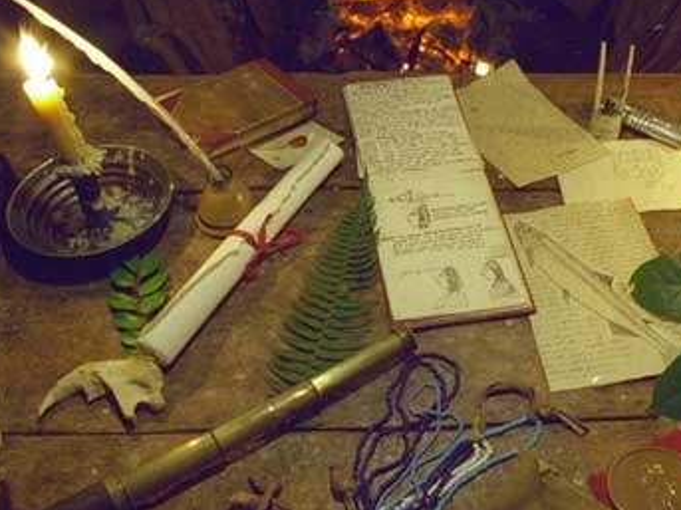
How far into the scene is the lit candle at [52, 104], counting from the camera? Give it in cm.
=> The depth is 83.3 cm.
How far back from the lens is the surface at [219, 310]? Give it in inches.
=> Roughly 35.5 in.
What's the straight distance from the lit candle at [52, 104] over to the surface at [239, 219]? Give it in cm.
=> Straight line: 20.2 cm.
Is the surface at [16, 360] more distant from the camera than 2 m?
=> no
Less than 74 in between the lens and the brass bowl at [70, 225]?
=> yes
